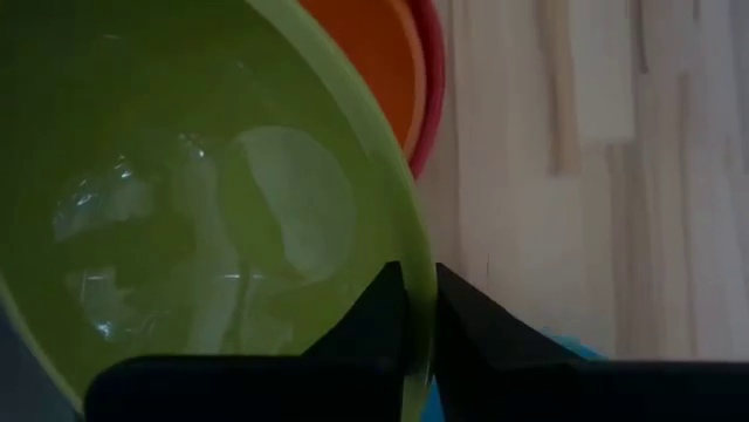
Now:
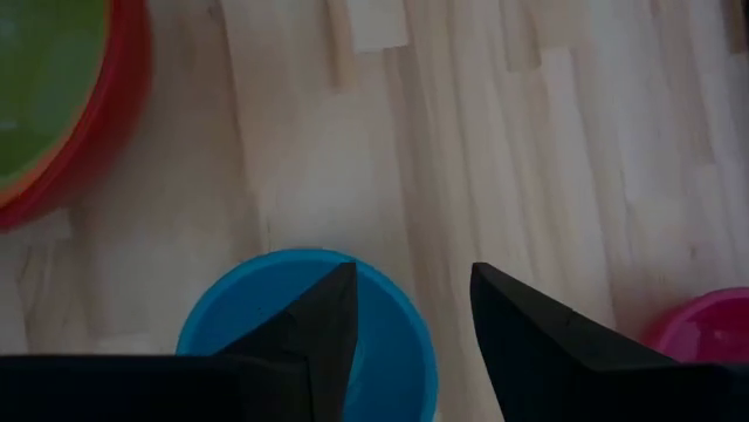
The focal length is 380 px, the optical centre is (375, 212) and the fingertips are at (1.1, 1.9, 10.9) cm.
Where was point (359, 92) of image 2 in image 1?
[580, 180]
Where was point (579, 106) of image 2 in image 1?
out of view
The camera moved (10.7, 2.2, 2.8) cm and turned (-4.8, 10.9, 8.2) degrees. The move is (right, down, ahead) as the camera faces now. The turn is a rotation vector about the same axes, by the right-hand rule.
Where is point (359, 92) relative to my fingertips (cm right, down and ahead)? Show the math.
In image 1: (580, 180)
Lens distortion: small
With the camera's turn undone = (580, 180) rotated by (4.8, -10.9, -8.2) degrees = (488, 129)
Parallax in x = 488 - 359 = 129 px
Pixels from centre = 488 - 375 = 113 px
Depth = (focal length × move right - pixels from centre × move ahead) / parallax = (380 × 10.7 - 113 × 2.8) / 129 = (4066 - 316.4) / 129 = 3749.6 / 129 = 29.1 cm
Right of the camera = (x - centre x) × depth / focal length = (359 - 375) × 29.1 / 380 = -1.2 cm
Down from the camera = (y - centre y) × depth / focal length = (92 - 212) × 29.1 / 380 = -9.2 cm
Offset = (right, down, depth) - fingertips = (-1.2, -9.2, 29.1) - (1.1, 1.9, 10.9) = (-2.3, -11.1, 18.2) cm
Between the fingers? no
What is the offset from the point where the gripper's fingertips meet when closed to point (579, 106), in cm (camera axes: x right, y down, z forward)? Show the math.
In image 1: out of view, so can't triangulate
Estimated depth ≈ 28.6 cm
Right of the camera ≈ 15.5 cm
Down from the camera ≈ -8.1 cm
Offset = (right, down, depth) - fingertips = (15.5, -8.1, 28.6) - (1.1, 1.9, 10.9) = (14.4, -10.0, 17.7) cm
Between the fingers? no
